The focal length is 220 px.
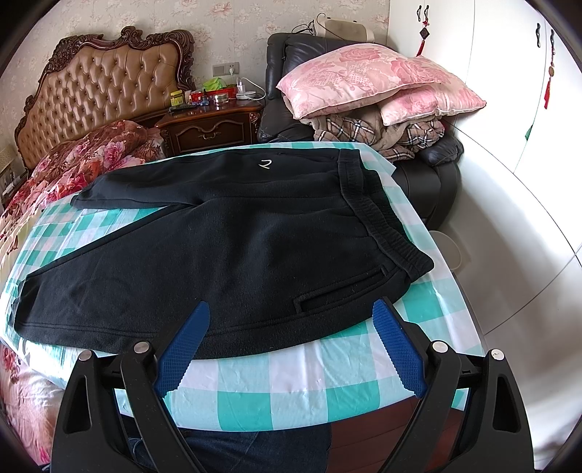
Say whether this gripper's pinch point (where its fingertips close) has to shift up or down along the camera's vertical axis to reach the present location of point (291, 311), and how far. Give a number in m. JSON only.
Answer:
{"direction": "down", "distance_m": 0.041}

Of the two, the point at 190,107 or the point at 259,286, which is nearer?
the point at 259,286

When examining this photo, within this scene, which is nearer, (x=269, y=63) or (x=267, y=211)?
(x=267, y=211)

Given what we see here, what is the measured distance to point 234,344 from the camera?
0.217 meters

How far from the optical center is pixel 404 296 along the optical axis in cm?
25.9

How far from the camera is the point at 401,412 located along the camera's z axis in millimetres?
168

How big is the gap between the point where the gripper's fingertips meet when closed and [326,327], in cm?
12.0

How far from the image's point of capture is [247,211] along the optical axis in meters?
0.340

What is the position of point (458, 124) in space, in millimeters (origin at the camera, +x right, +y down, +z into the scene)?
(782, -554, 739)

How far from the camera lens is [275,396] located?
0.187 metres

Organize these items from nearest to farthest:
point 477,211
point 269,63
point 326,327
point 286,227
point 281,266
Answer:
point 326,327, point 281,266, point 286,227, point 477,211, point 269,63

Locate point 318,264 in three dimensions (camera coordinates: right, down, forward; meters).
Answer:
(0.032, 0.029, 0.278)

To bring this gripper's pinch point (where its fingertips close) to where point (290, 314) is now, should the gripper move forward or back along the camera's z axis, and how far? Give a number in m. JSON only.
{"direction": "forward", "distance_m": 0.108}

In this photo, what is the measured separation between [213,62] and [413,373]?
1666 mm

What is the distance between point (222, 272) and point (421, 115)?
2.855 ft

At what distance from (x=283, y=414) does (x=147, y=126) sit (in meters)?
1.718

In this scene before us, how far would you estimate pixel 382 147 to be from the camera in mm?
755

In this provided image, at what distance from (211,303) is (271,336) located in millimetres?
84

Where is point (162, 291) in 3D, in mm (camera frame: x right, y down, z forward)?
(-175, 68, 259)

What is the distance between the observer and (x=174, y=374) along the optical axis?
6.7 centimetres

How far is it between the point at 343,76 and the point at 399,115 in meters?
0.251

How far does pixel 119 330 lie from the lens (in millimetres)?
214

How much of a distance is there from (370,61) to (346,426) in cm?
95.1

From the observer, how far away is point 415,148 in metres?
0.785

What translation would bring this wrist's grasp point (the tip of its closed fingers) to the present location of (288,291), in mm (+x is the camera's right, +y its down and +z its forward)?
(-7, 21, 125)

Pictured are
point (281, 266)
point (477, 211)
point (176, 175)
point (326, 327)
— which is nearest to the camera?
point (326, 327)

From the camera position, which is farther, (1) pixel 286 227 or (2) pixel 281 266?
(1) pixel 286 227
